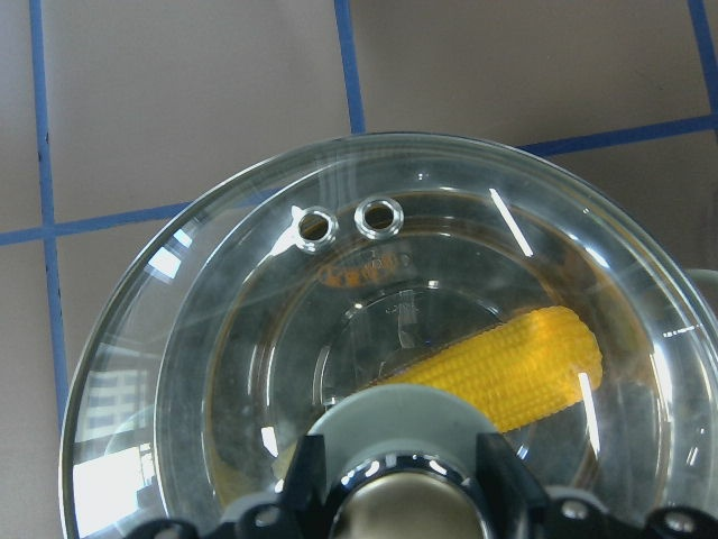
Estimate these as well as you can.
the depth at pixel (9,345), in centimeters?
38.8 centimeters.

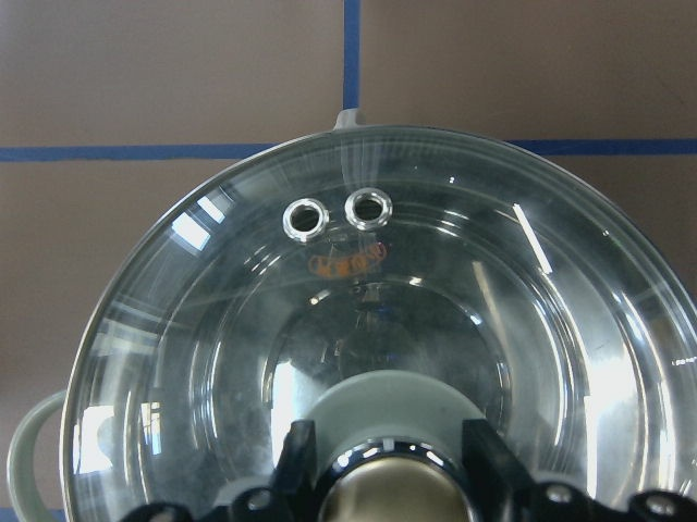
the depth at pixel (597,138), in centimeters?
31.2 centimeters.

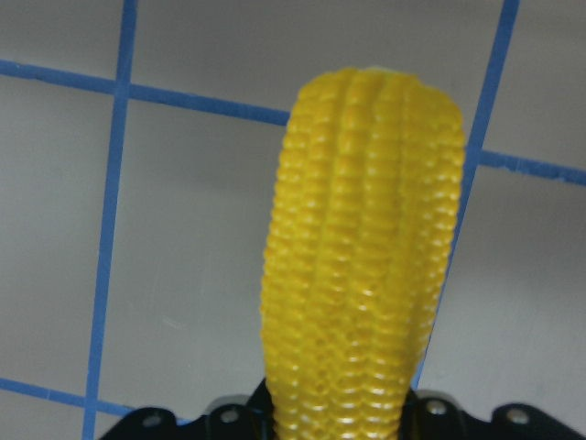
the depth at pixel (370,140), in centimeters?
10.5 centimeters.

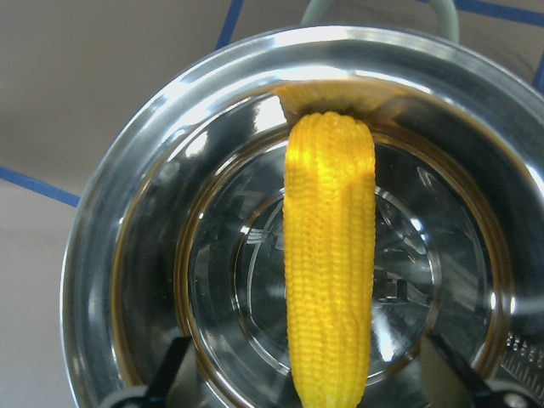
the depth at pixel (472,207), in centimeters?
21.2 centimeters.

